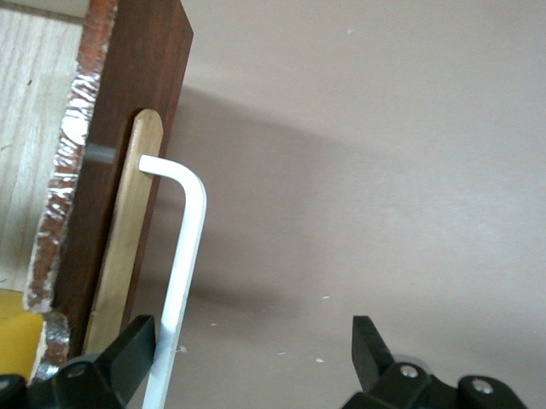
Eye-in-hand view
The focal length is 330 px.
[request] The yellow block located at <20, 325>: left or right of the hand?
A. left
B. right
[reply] A.
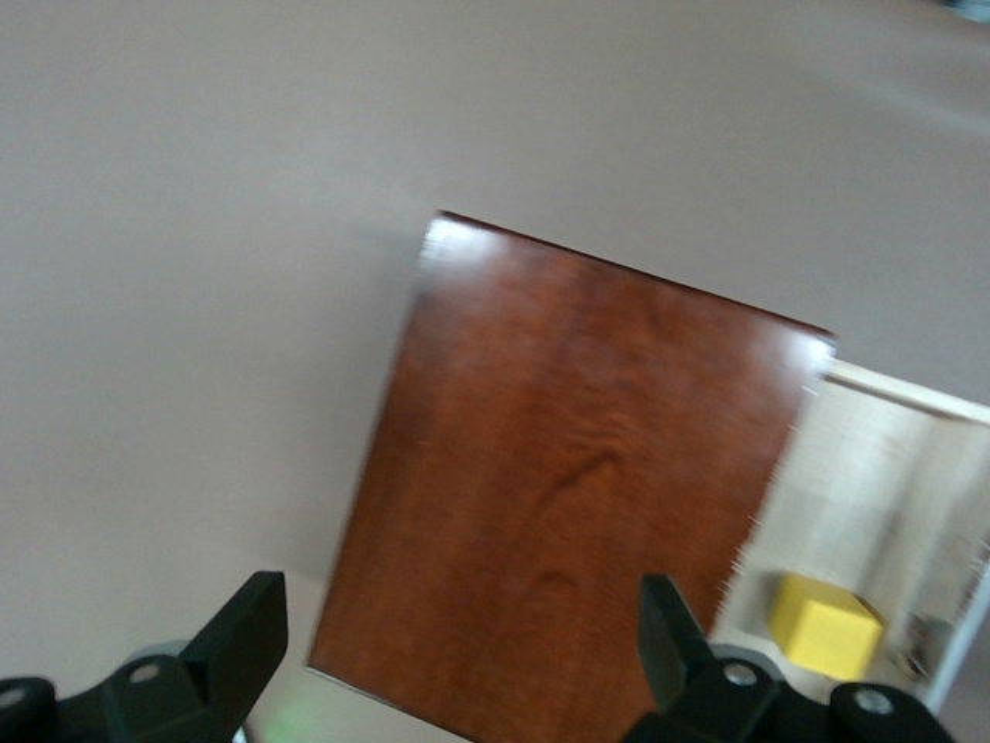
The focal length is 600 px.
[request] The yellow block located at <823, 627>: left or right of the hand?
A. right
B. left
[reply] A.
